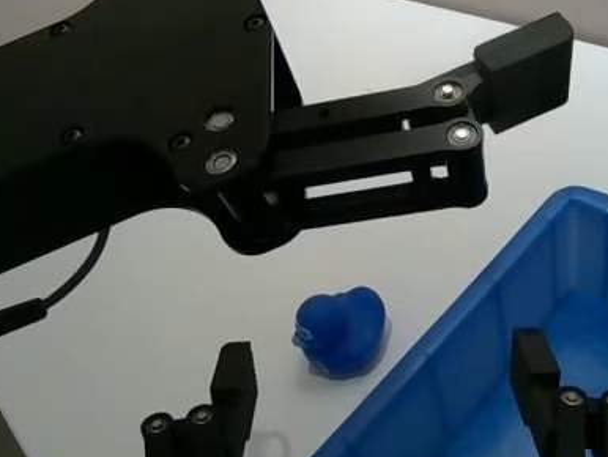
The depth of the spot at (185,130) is 115 millimetres.
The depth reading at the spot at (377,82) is 535 millimetres.
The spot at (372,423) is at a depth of 246 millimetres.
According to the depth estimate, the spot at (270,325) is 388 millimetres from the camera.
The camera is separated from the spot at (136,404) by 376 millimetres.
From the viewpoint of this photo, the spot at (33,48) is 135 millimetres away.
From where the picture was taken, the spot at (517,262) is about 276 millimetres away.
